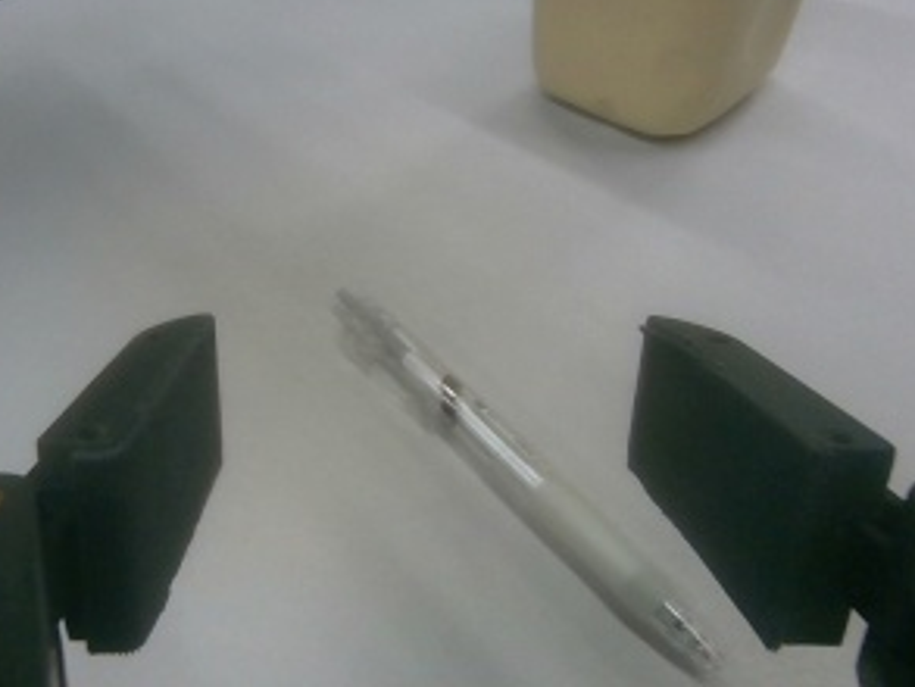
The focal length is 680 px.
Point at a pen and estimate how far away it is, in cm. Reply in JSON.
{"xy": [629, 585], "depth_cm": 16.0}
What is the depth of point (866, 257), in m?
0.224
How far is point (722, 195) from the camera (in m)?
0.252
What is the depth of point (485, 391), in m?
0.208
